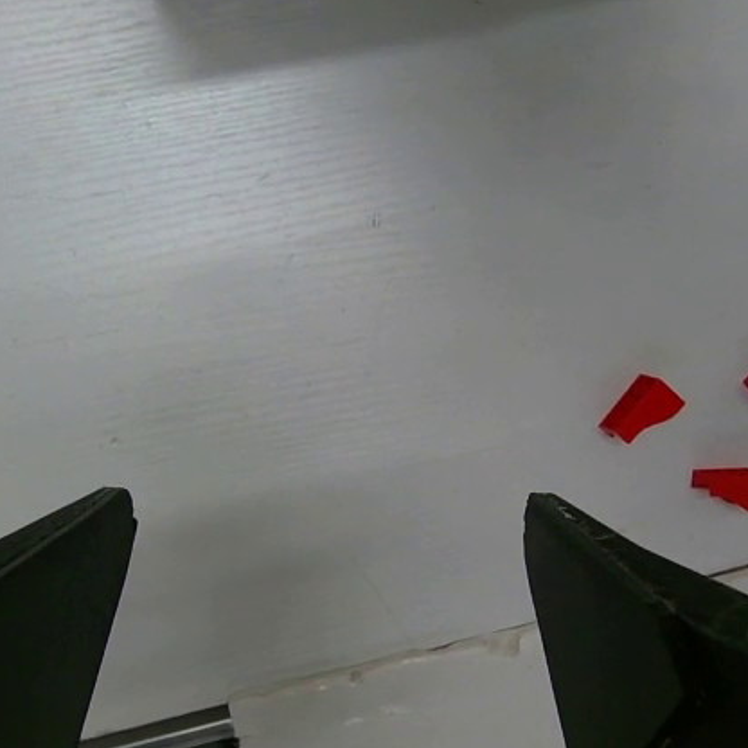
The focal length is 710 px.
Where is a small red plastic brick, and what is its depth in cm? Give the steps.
Position in the image: (648, 403)
Opposite edges: (616, 436), (666, 385)
Size in the image = sqrt((666 - 616)**2 + (436 - 385)**2) = 71 px
Real size ~ 3.2 cm
Depth = focal length * real size / size in the image = 710 * 3.2 / 71 = 32.0 cm
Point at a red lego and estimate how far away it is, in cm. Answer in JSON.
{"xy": [745, 488], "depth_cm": 33.9}
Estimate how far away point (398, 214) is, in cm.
29.7
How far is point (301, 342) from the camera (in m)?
0.302
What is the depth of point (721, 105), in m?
0.312
